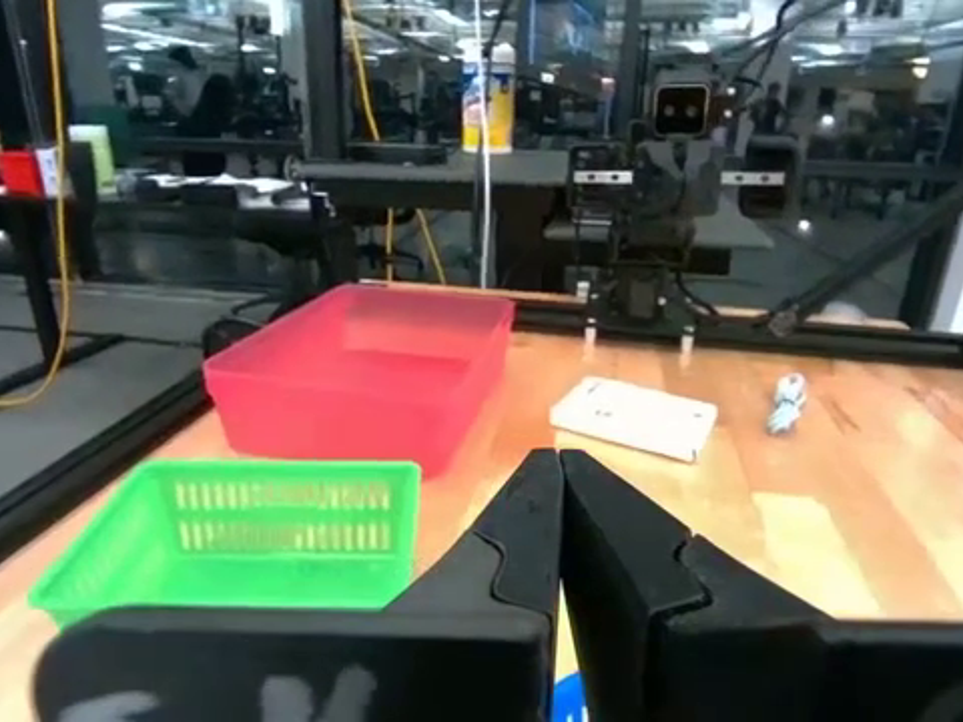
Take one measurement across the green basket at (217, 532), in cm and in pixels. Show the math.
Actual size ≈ 15.5 cm
Edge pixels: (70, 546), (416, 526)
Size in pixels = √((416 − 70)² + (546 − 526)²) = 347 px
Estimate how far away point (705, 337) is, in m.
0.729
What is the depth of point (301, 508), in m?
0.360
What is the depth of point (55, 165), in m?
2.064
